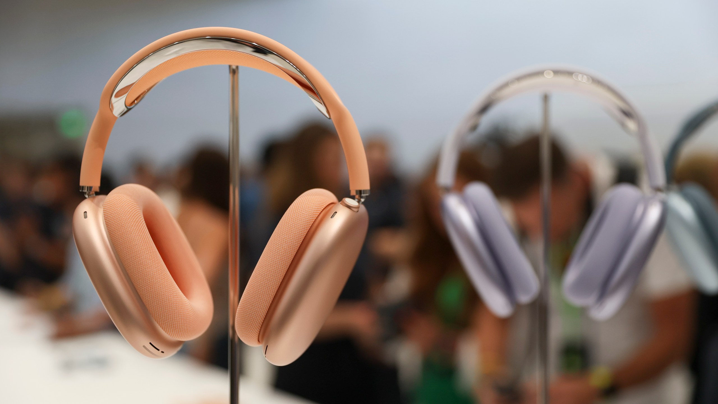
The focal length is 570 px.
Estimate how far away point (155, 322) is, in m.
0.316
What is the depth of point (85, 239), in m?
0.313
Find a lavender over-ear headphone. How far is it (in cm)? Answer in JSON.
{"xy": [602, 231], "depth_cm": 42.2}
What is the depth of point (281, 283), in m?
0.317
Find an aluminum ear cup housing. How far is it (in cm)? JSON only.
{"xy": [312, 282], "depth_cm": 30.8}
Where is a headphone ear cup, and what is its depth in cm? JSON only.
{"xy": [278, 261], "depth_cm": 31.6}
